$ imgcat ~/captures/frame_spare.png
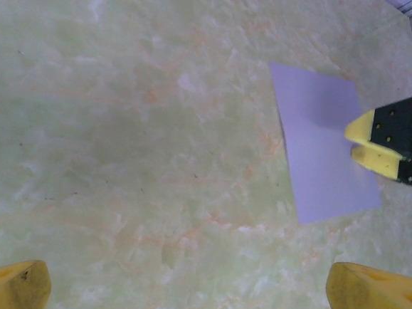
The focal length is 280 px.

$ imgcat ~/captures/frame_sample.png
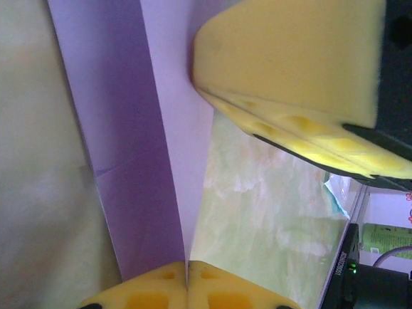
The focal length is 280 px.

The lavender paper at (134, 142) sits 5 cm from the gripper's fingertips.
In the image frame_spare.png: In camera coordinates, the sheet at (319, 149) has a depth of 36 cm.
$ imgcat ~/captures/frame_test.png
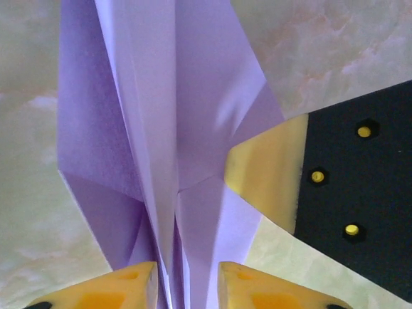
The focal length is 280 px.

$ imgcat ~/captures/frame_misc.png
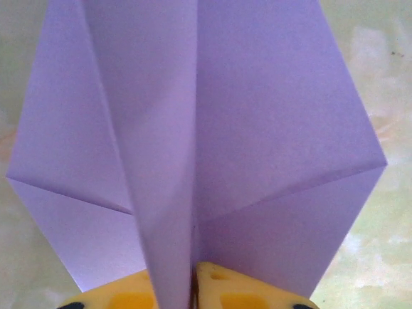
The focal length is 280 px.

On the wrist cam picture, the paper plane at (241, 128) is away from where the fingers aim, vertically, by 4 cm up.
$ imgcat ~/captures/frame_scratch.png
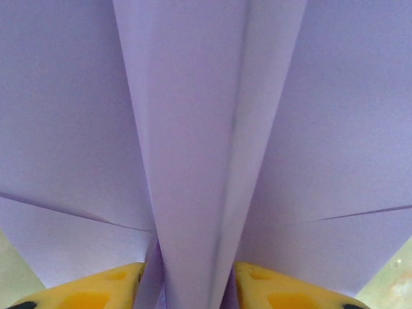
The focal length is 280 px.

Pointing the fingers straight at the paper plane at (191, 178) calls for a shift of 0 cm right and 4 cm up.
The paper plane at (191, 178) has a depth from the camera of 7 cm.
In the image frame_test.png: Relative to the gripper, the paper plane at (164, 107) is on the left.
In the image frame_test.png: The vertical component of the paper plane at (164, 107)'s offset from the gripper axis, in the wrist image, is 4 cm up.
